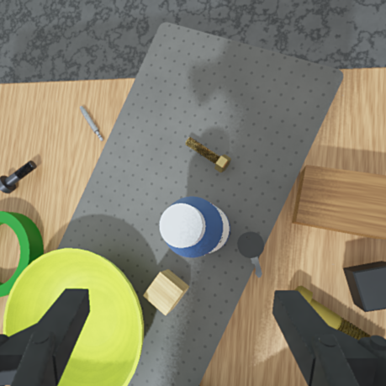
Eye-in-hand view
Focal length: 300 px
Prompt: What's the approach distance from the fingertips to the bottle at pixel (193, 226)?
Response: 8.7 cm.

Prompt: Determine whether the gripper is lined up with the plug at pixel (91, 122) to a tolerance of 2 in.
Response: No.

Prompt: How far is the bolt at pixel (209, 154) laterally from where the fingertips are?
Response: Right by 3.2 cm.

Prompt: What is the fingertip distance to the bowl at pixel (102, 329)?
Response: 24.1 cm.

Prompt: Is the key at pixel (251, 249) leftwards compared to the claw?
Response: No.

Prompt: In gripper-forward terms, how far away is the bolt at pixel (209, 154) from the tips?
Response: 20.3 cm.

